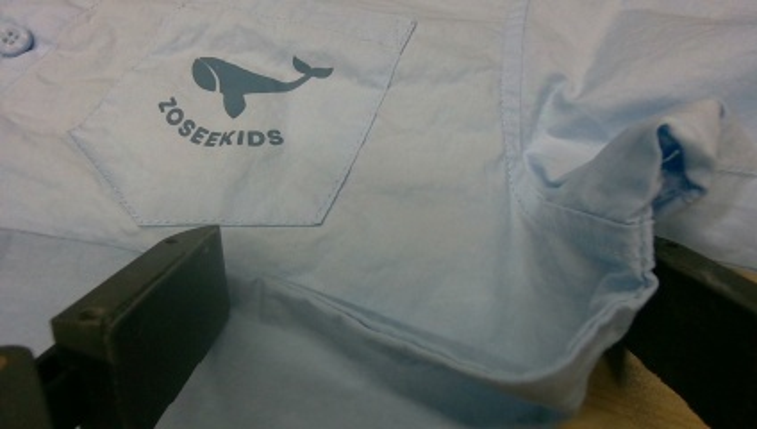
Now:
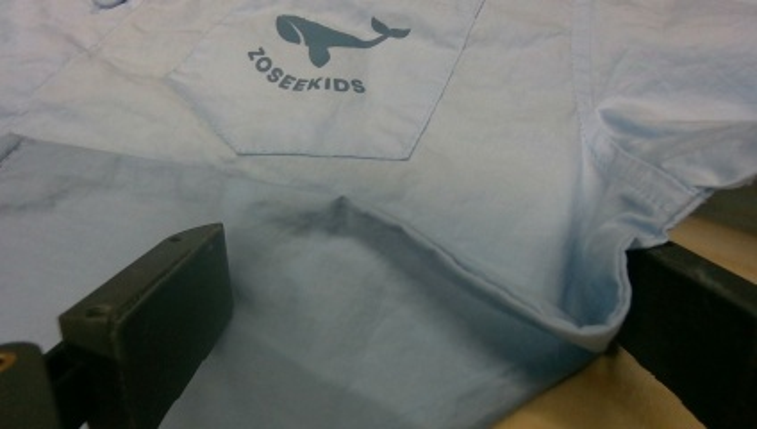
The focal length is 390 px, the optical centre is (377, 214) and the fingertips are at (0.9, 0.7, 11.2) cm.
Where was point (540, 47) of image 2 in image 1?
[468, 83]
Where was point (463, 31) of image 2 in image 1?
[388, 68]
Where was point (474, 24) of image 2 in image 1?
[399, 59]
